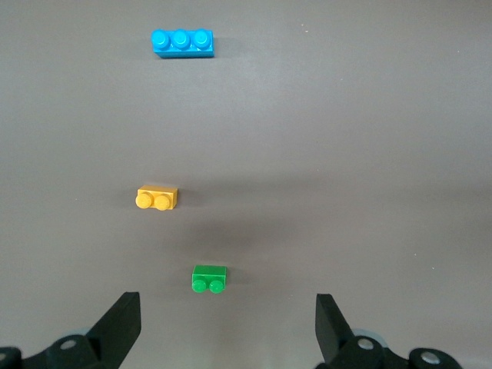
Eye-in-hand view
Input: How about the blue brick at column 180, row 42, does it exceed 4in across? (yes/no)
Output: No.
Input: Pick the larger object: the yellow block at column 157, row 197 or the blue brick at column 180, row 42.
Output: blue brick
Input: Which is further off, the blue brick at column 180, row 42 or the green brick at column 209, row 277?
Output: green brick
